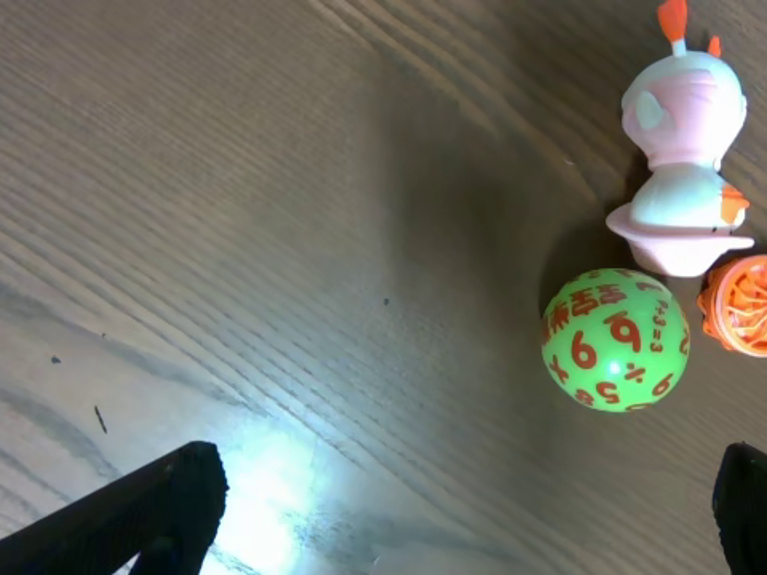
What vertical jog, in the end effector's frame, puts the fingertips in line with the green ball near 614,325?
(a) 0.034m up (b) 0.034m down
b
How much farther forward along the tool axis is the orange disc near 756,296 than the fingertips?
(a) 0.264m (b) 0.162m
b
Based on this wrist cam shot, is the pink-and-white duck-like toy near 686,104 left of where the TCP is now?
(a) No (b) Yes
a
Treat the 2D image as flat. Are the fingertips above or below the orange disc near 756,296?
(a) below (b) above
a
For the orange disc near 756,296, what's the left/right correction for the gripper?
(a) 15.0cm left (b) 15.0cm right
b
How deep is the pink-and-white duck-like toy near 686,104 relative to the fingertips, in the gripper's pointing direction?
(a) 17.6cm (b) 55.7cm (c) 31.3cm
a
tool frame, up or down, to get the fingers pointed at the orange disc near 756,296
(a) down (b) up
a
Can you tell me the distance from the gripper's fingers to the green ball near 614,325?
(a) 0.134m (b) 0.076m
a
